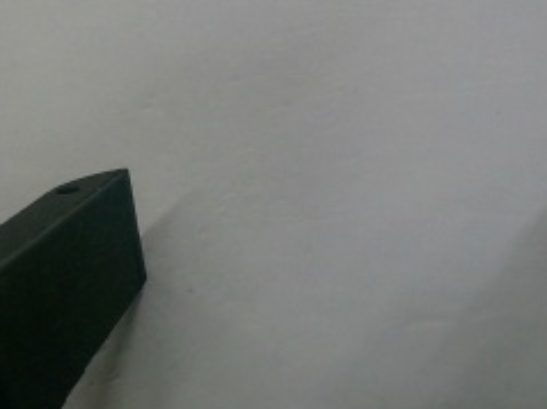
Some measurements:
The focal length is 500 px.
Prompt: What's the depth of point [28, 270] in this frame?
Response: Around 0.065 m

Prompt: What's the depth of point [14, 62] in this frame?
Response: Around 0.127 m

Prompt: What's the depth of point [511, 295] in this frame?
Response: Around 0.090 m

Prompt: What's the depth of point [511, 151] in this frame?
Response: Around 0.103 m

